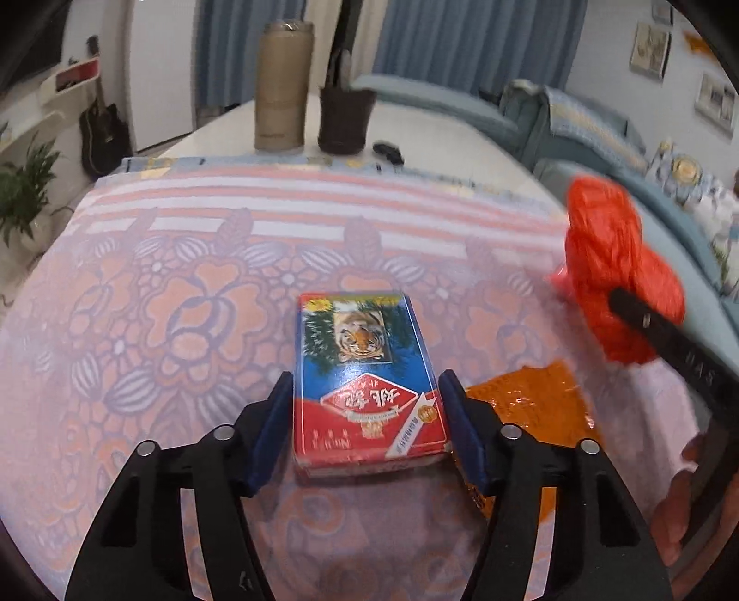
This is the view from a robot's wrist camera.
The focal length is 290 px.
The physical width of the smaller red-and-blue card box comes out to 57 mm.
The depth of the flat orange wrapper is 133 mm.
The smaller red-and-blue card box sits 113 mm from the camera.
